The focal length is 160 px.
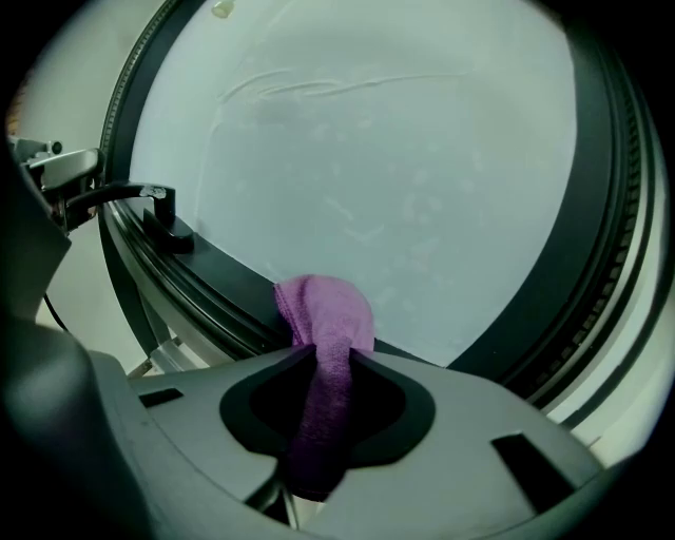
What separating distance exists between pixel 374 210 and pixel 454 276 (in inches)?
3.65

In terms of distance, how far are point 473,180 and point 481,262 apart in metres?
0.071

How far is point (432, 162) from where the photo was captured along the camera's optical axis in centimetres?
10.0

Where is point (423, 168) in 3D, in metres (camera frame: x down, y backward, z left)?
(-0.078, -0.103, -0.066)

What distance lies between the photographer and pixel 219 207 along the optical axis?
0.153 metres

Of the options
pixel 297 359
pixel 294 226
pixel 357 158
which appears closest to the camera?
pixel 297 359

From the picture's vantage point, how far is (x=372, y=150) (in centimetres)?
10.7

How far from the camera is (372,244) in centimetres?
13.3

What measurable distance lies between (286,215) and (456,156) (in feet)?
0.507

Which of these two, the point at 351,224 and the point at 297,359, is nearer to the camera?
the point at 297,359

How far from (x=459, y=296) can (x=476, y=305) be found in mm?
24

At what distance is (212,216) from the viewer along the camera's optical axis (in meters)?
0.160

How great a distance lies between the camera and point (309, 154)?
11.8 cm

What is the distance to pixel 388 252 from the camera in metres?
0.132

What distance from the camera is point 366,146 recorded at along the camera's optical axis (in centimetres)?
10.7

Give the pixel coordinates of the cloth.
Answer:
(327,311)

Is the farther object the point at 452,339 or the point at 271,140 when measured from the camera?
the point at 452,339

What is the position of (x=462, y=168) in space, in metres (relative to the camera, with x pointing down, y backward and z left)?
(-0.080, -0.095, -0.098)

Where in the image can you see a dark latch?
(162, 222)
